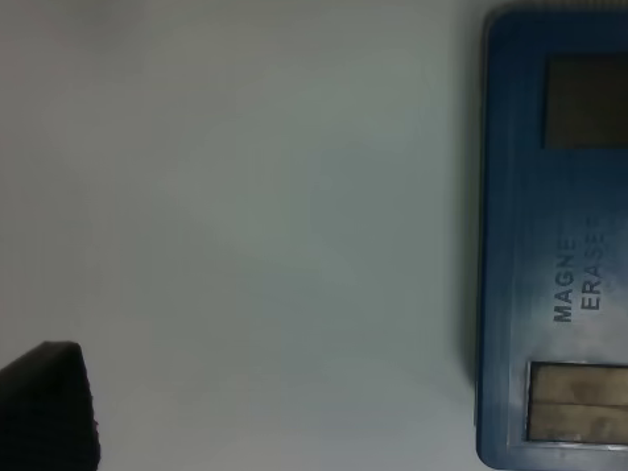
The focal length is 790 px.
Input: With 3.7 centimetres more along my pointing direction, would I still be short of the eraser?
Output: yep
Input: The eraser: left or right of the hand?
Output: right
